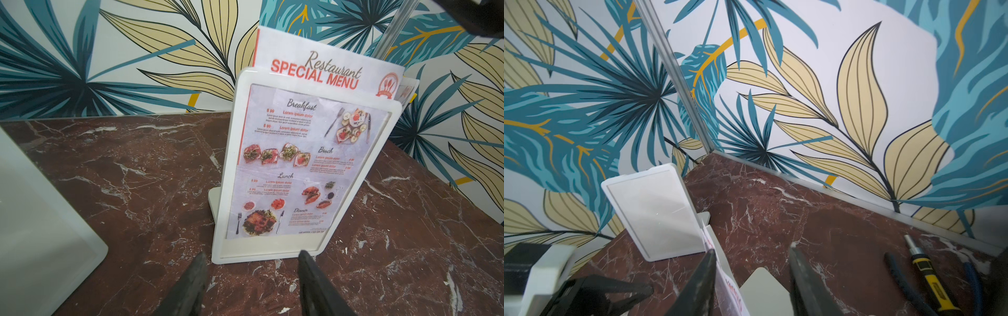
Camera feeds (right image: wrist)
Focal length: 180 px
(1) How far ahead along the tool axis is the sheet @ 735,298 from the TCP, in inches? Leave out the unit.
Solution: 1.0
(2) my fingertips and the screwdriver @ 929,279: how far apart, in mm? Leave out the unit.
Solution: 359
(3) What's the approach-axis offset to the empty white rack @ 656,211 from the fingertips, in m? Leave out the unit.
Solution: 0.239
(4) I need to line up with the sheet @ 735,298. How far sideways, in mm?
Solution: 15 to the left
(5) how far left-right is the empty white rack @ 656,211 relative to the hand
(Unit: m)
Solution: 0.215 to the left
